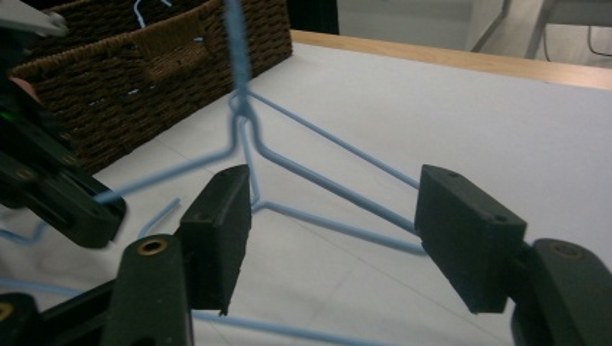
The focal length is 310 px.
farther item, the surface at (438, 203) vs the surface at (321, 322): the surface at (321, 322)
measured depth of the surface at (337, 245): 8.8 inches
sensor-to-surface at (134, 153) distance: 13.9 inches
the surface at (282, 22) z-depth: 17.7 inches
viewer distance to the surface at (247, 300): 8.0 inches
camera range to the surface at (406, 81): 15.1 inches
Euclidean the surface at (406, 81)–the surface at (247, 300): 12.3 inches
